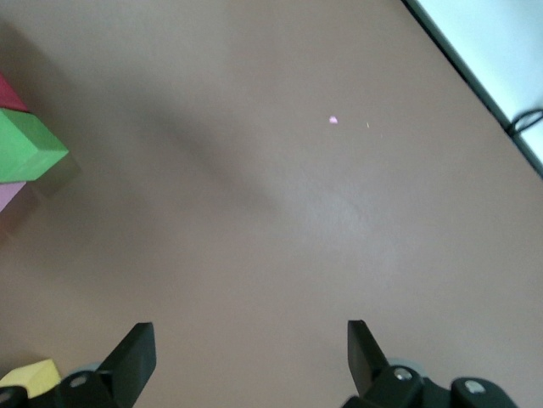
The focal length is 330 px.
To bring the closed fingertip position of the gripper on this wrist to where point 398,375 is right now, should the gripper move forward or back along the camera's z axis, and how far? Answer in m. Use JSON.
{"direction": "back", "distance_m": 0.060}

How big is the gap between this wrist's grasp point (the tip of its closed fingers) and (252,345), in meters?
0.336

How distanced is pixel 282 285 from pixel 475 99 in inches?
14.03

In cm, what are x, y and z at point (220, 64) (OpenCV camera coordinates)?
(-6.7, -17.6, 40.9)

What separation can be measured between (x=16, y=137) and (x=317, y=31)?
36.9 cm

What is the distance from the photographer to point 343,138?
0.429 metres

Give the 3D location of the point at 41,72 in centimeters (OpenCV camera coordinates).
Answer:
(-28.7, -16.4, 40.4)

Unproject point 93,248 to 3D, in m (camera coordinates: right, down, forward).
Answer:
(-0.242, 0.058, 0.439)

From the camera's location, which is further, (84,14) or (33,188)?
(33,188)

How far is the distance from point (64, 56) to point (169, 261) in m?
0.288

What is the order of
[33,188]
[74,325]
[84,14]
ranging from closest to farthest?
[84,14] → [33,188] → [74,325]

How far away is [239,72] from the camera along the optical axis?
0.412 meters

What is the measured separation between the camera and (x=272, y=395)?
0.481 metres

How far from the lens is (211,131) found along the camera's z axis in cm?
42.2

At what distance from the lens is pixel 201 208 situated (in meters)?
0.436

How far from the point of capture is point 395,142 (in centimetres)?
43.2

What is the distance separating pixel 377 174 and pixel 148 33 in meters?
0.341

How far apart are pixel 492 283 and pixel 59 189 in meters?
0.610

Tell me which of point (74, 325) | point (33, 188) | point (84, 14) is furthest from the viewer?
point (74, 325)

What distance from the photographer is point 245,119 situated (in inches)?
16.57

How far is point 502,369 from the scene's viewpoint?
0.488 m

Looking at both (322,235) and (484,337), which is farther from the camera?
(484,337)

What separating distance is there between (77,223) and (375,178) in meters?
0.401

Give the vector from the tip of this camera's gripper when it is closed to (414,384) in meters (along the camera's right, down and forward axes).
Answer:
(0.054, -0.005, -0.065)

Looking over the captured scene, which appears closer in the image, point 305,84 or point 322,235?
point 305,84

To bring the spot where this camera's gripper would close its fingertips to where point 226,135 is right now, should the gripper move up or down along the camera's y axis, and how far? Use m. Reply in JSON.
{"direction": "up", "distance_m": 0.149}

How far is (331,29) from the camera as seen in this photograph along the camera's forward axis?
408mm
